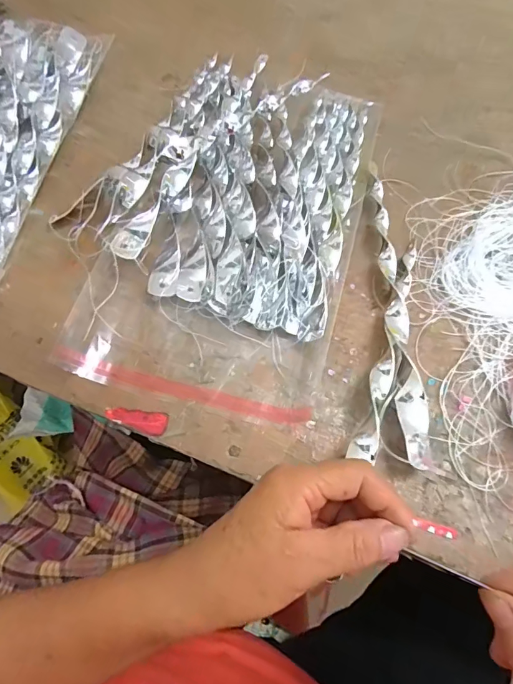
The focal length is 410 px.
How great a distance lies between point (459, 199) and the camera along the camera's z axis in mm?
409

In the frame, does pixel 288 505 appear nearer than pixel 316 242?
Yes

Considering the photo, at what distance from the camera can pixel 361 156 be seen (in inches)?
16.39

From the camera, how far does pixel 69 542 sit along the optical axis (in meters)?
0.364

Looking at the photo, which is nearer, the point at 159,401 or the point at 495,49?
the point at 159,401

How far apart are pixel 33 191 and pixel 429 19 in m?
0.532

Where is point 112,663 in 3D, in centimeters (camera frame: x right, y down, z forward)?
(-7.4, 16.4, 21.0)

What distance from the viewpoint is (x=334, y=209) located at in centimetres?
38.1

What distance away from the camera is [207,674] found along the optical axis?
0.289 metres

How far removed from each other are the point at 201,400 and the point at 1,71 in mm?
386

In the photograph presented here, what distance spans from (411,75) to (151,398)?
475 millimetres

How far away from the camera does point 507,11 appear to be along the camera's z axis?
1.775 ft

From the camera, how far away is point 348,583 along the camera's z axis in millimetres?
481

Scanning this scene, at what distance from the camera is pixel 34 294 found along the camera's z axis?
0.358m

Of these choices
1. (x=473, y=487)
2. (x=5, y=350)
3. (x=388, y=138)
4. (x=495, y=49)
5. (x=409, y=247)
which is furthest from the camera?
(x=495, y=49)

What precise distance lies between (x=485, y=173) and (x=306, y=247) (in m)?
0.222

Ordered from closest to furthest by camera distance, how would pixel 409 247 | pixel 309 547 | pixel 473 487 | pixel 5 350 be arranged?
pixel 309 547, pixel 473 487, pixel 5 350, pixel 409 247

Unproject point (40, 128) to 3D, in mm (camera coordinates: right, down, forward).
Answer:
(-213, -210, 404)

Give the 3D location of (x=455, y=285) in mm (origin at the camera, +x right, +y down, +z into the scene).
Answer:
(179, -51, 367)

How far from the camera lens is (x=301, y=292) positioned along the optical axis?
0.346 meters

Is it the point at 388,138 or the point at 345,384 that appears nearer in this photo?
the point at 345,384

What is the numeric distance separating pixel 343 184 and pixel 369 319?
0.462ft

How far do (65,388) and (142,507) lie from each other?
0.446 feet
